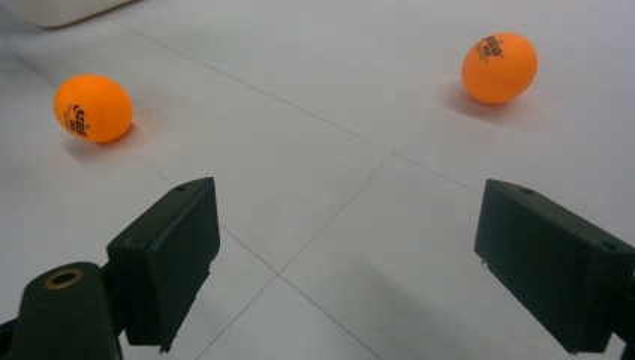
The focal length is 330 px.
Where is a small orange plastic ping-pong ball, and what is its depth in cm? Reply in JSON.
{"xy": [499, 69], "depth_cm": 17.9}
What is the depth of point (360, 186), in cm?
16.9
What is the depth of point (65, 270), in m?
0.06
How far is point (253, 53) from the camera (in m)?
0.28
